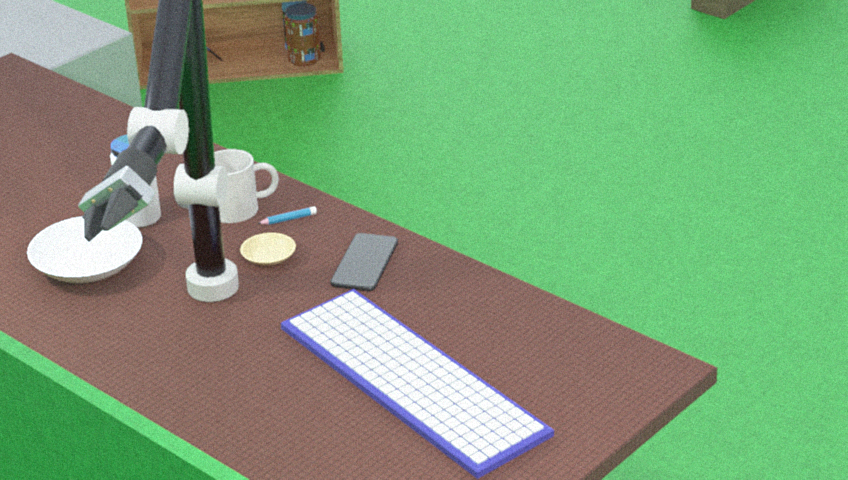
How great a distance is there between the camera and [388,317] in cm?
247.9

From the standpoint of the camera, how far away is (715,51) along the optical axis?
4701 millimetres

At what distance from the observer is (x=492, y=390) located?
2.332m

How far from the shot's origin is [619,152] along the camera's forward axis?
13.966ft

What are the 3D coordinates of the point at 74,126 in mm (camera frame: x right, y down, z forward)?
(-607, -197, 3028)

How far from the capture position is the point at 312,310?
8.201 feet

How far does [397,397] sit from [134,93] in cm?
156.4

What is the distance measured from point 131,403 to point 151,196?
0.364 meters

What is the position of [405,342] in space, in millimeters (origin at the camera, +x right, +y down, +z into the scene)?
(-26, 143, 2431)

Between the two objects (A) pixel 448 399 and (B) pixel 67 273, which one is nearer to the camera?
(A) pixel 448 399

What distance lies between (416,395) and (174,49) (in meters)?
0.555

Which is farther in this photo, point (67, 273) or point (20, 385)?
point (67, 273)

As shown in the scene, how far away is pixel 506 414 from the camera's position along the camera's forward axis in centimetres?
228.3

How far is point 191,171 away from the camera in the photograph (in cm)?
245.8

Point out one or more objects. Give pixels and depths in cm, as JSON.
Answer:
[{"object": "marker", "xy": [289, 216], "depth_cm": 273.5}, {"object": "mug", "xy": [242, 185], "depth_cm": 271.4}]

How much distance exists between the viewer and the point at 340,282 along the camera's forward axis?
2.574 metres

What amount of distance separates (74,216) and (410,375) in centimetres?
71.2

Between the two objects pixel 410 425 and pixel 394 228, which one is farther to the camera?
pixel 394 228
